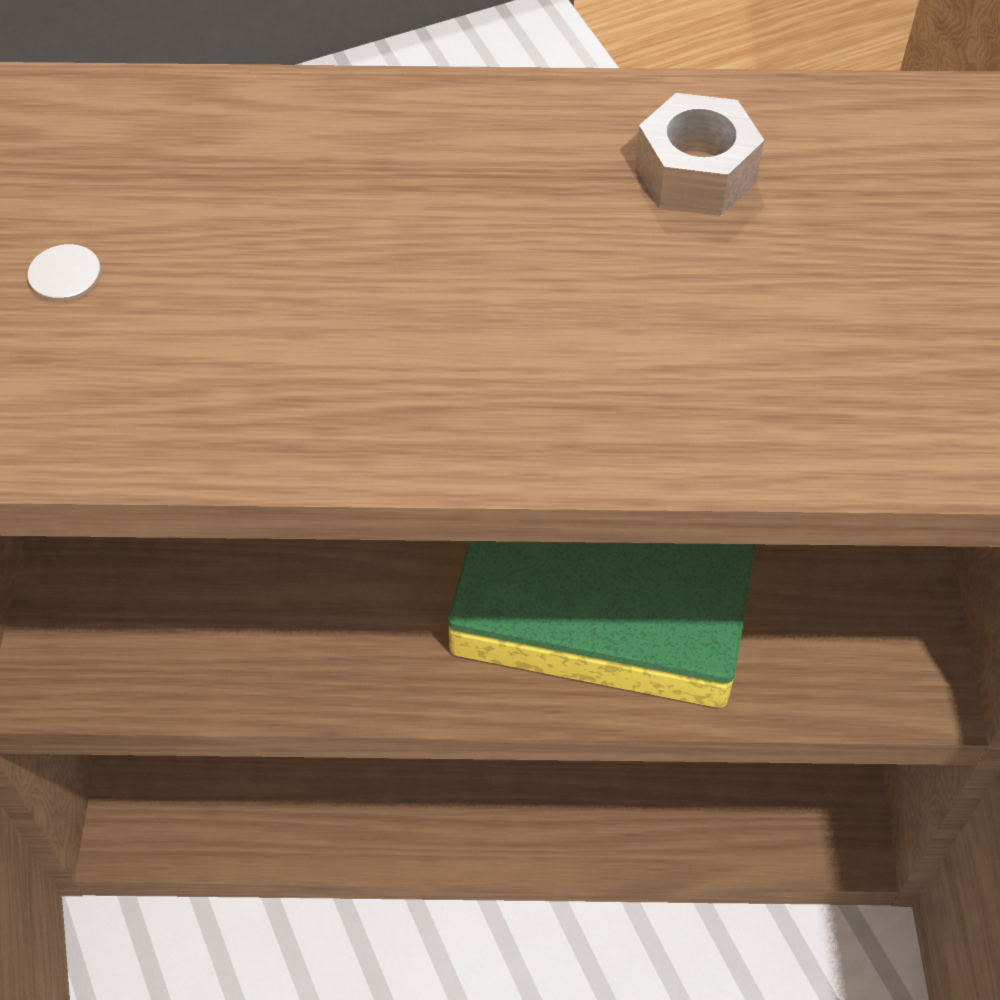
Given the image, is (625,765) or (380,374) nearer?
(380,374)

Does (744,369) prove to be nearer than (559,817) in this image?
Yes

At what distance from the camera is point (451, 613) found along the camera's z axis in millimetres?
517

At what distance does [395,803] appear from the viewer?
0.652 m

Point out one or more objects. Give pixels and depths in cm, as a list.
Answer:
- sponge [607, 613]: 51.7 cm

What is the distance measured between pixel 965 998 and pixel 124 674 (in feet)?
1.073

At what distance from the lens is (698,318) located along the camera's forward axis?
44.0 centimetres

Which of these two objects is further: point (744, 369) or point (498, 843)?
point (498, 843)

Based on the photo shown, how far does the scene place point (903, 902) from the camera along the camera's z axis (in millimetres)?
639

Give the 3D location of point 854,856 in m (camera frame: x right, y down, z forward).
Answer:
(0.146, 0.147, 0.639)

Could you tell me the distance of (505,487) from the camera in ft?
1.337

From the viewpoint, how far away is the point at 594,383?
42.7 cm

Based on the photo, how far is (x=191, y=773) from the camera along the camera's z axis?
659mm

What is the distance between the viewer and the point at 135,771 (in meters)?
0.659

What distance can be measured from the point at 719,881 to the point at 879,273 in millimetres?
288

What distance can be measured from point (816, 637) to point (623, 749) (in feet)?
0.260

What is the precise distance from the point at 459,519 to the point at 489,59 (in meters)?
0.597

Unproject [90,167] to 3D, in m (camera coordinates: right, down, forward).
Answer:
(-0.125, -0.102, 0.474)
